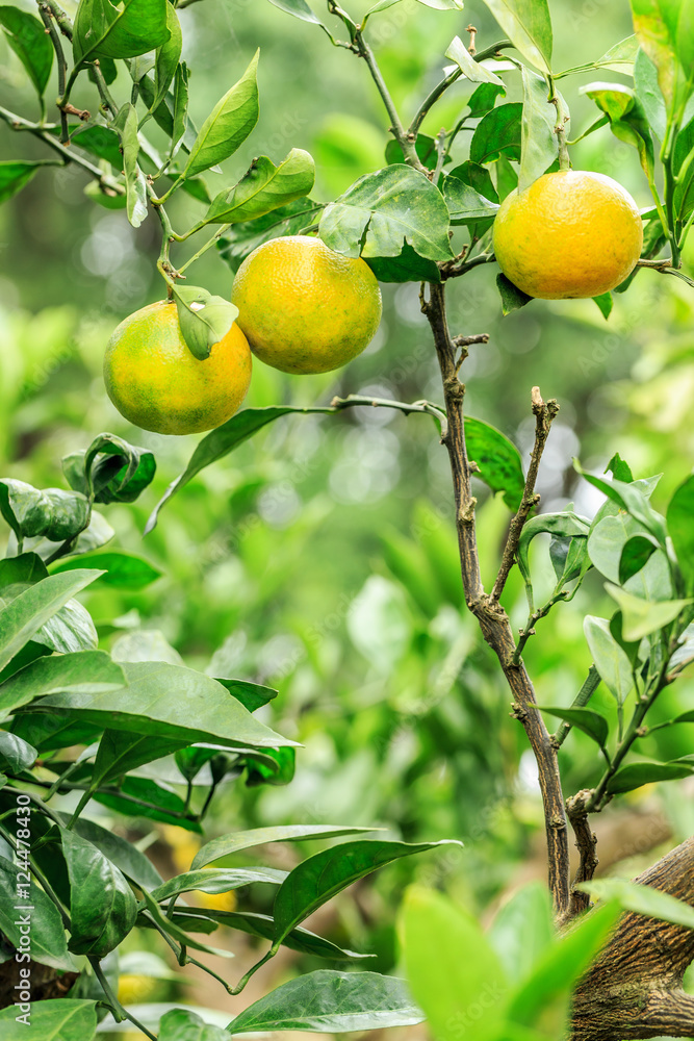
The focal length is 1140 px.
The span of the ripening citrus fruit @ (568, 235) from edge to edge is 6.3cm.
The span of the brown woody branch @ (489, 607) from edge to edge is 1.2cm.
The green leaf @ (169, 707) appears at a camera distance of 43.4cm.
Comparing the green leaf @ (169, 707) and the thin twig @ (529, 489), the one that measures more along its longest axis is the green leaf.
